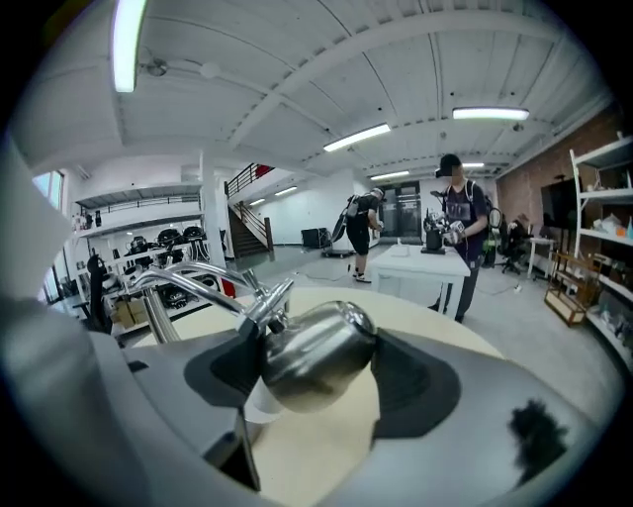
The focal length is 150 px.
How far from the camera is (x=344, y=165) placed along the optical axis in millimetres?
4371

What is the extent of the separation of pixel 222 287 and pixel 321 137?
11.383ft

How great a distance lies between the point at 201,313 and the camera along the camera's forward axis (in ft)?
1.604

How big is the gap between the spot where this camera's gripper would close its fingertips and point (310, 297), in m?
0.526

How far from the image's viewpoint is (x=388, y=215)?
541.7 cm

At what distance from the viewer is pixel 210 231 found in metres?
2.119

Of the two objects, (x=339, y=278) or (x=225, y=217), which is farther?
(x=225, y=217)

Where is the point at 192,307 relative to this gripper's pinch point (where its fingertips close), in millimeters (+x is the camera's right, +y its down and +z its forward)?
(-1799, 705, 1565)

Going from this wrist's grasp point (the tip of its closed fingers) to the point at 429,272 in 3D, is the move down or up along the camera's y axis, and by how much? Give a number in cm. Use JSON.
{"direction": "down", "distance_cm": 5.5}

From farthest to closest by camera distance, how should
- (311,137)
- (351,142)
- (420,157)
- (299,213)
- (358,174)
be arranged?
(299,213) > (358,174) > (420,157) > (311,137) > (351,142)

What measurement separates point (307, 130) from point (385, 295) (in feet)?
10.612

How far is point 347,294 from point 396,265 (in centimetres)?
47.7

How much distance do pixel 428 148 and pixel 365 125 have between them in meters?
2.105

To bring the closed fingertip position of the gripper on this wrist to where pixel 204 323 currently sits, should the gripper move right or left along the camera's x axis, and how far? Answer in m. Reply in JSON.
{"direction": "left", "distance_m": 0.405}

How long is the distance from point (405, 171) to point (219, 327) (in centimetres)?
536.3

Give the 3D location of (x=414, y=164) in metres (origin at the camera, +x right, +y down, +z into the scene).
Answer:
(3.009, -2.814, 3.803)

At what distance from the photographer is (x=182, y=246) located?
1.601m

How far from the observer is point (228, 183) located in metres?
6.412

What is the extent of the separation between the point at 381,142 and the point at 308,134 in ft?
5.729

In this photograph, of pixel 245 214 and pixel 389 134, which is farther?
pixel 245 214

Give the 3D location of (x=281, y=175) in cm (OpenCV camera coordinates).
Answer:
(-125.3, -258.9, 450.3)

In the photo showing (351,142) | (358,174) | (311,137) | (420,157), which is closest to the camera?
(351,142)

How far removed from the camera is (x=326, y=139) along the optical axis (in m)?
2.797

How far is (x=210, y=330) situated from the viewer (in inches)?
15.50

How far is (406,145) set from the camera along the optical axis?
114.48 inches

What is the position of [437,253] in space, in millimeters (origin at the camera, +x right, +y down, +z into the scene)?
(963, -1, 1026)

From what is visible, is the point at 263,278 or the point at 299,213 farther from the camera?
the point at 299,213
